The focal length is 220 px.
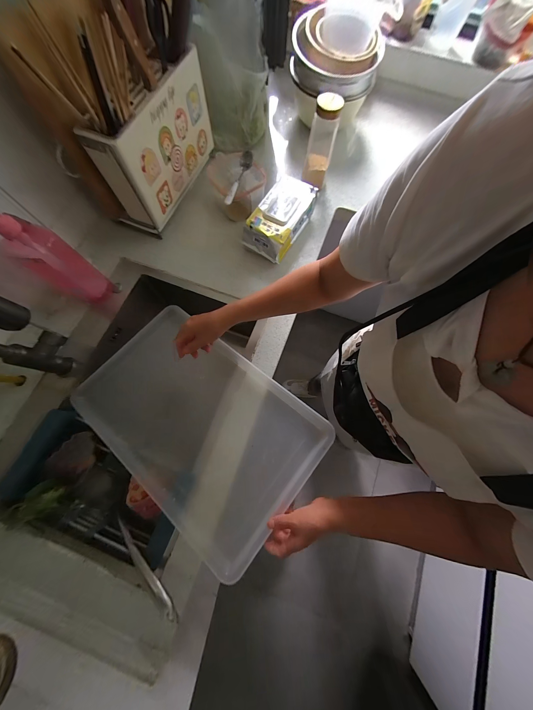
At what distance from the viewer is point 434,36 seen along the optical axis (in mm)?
704

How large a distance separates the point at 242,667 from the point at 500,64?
255.8 cm

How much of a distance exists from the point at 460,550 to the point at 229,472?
0.38 m

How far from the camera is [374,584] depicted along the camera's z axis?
1149mm

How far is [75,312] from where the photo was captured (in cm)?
59.7

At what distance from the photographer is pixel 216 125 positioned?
0.69m

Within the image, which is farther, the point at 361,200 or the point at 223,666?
the point at 223,666

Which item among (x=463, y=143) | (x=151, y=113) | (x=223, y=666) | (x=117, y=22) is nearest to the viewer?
(x=463, y=143)

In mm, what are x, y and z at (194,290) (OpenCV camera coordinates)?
(-198, -177, 614)

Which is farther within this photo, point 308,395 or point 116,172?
point 308,395

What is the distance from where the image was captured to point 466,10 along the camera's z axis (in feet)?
2.22

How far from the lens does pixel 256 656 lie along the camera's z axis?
105.1 centimetres

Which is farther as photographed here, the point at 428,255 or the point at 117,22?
the point at 117,22

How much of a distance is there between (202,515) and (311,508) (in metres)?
0.22

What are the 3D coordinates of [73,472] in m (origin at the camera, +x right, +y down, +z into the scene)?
(-0.465, 0.284, 0.539)

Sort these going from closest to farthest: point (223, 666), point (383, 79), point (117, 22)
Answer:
point (117, 22)
point (383, 79)
point (223, 666)

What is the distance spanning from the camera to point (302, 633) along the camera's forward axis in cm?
107.2

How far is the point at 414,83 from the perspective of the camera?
781 mm

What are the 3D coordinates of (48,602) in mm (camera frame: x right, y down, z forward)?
(-409, 464, 420)

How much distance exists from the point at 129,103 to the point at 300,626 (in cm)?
198.6

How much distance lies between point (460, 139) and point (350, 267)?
0.495ft

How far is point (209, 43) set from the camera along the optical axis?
0.58 meters

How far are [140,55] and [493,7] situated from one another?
0.98 metres
